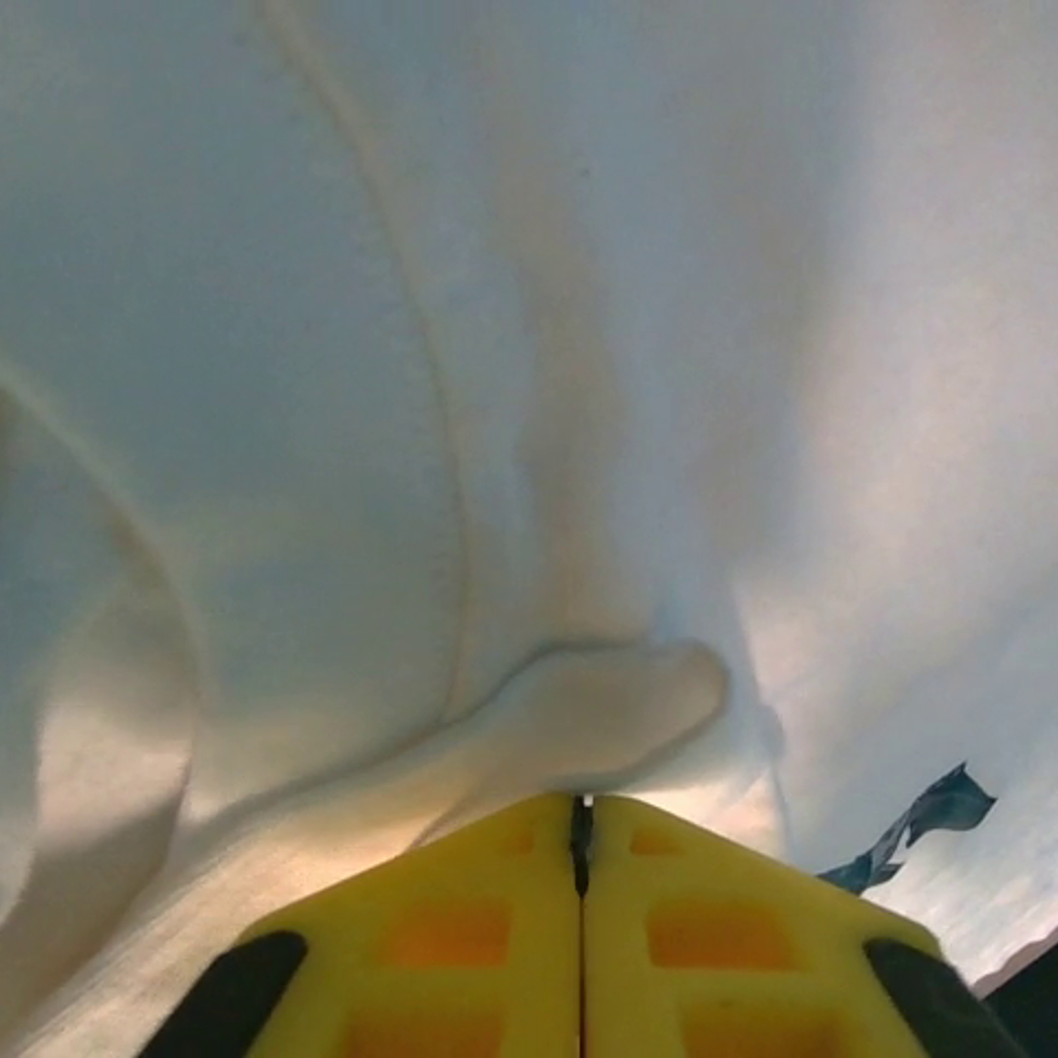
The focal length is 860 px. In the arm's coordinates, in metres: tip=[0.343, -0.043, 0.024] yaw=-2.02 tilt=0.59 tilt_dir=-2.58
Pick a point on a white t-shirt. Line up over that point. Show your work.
White t-shirt: at (594, 695)
Going straight down, the gripper lands at: (545, 779)
Gap right in the picture ≈ 0.008 m
Gap up in the picture ≈ 0.009 m
Picture right, in the arm's axes = (cos(yaw), sin(yaw)) = (cos(-2.02), sin(-2.02)) = (-0.434, -0.901)
Picture up, in the arm's axes = (-sin(yaw), cos(yaw)) = (0.901, -0.434)
Move = gap right × picture right + gap up × picture up = 0.008 × (-0.434, -0.901) + 0.009 × (0.901, -0.434) = (0.005, -0.011) m
New position = tip + move = (0.343, -0.043) + (0.005, -0.011) = (0.348, -0.054) m
Length of the move = √(0.005² + (-0.011)²) = 0.012 m
Lined up already (within 0.02 m)? 0.012 < 0.02, so yes
